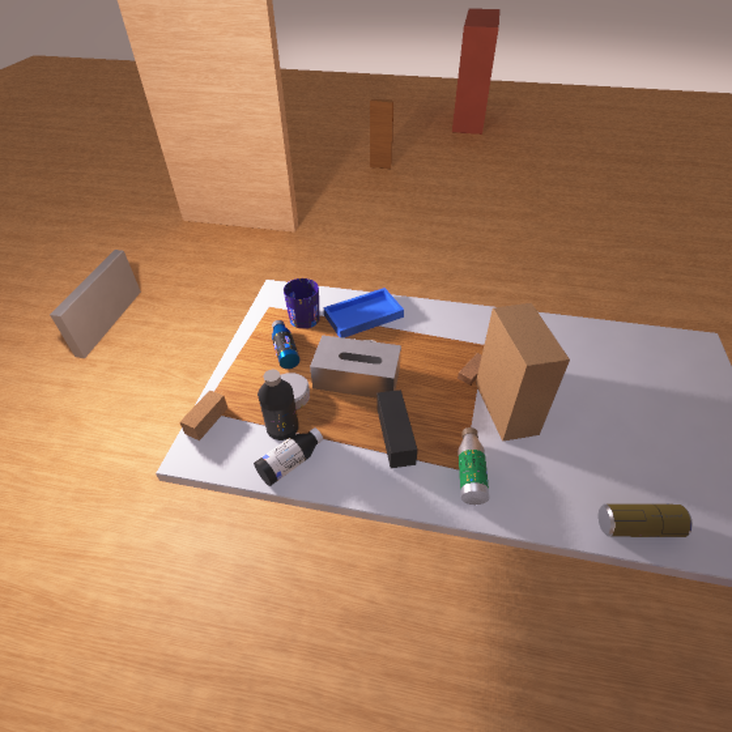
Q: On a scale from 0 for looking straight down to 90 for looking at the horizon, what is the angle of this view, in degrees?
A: about 44°
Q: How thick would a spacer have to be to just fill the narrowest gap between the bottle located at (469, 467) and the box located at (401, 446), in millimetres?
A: about 78 mm
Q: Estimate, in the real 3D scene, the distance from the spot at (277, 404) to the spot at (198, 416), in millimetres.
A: about 185 mm
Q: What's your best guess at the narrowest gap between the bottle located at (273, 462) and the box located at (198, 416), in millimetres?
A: about 144 mm
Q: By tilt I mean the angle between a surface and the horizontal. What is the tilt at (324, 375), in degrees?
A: about 89°
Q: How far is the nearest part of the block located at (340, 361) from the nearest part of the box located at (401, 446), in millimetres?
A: about 16 mm
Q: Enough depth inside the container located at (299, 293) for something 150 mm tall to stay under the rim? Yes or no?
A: no
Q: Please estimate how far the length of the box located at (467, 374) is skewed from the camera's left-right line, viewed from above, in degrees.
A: about 51°
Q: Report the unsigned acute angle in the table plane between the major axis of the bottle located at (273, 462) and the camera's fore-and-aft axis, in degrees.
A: about 48°
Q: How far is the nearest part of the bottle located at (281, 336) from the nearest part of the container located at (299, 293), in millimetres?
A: about 23 mm
